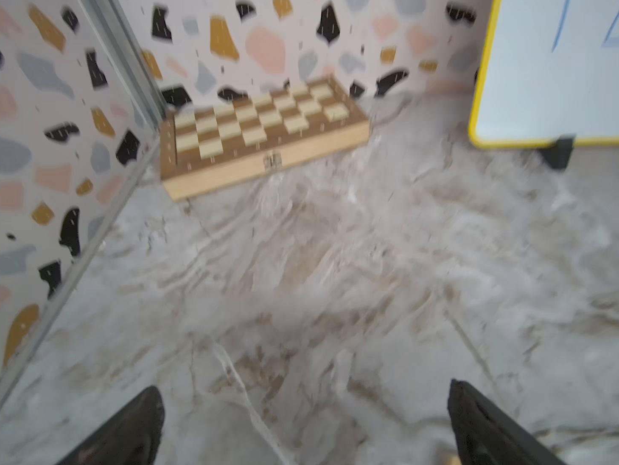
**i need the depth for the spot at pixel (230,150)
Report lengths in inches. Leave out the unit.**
12.5

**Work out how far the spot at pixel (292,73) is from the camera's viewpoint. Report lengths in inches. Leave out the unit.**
17.2

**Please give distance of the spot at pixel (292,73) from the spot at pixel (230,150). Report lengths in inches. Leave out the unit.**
7.7

